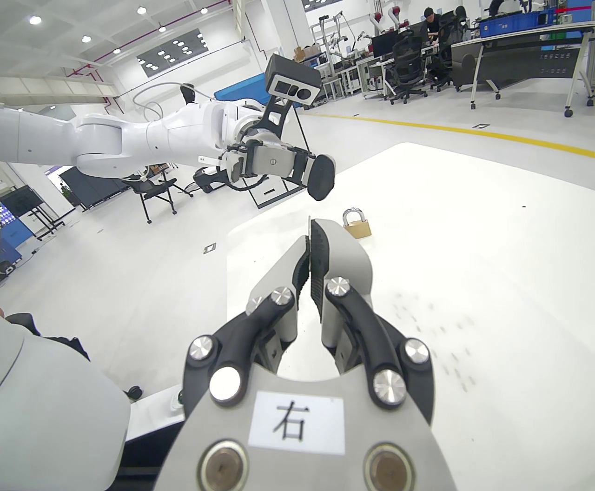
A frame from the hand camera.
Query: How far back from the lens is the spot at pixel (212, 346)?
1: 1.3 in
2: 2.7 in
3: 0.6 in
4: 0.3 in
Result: 2
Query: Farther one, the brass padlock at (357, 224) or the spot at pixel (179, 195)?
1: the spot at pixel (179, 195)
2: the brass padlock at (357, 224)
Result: 1
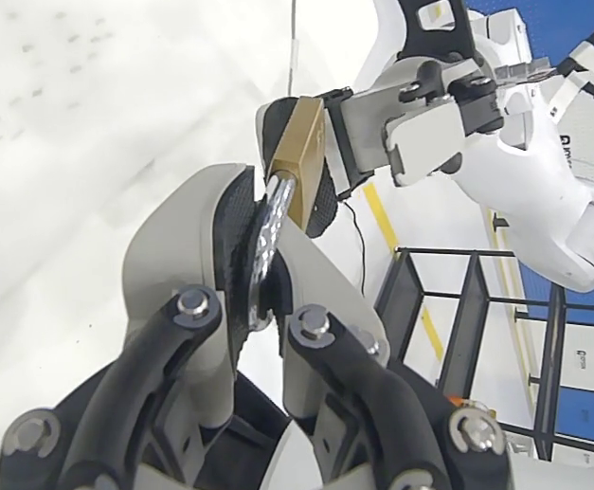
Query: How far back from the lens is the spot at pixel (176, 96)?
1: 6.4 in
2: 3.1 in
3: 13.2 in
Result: 3
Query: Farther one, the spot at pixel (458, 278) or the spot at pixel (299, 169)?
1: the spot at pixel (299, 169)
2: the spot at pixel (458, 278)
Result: 2
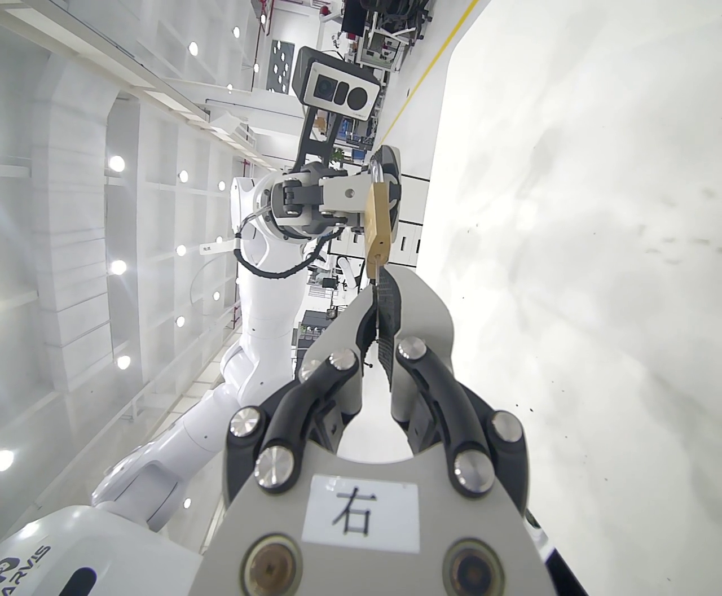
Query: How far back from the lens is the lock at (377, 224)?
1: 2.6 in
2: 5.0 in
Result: 2
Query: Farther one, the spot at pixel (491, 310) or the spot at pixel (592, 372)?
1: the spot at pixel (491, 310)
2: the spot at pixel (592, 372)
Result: 1
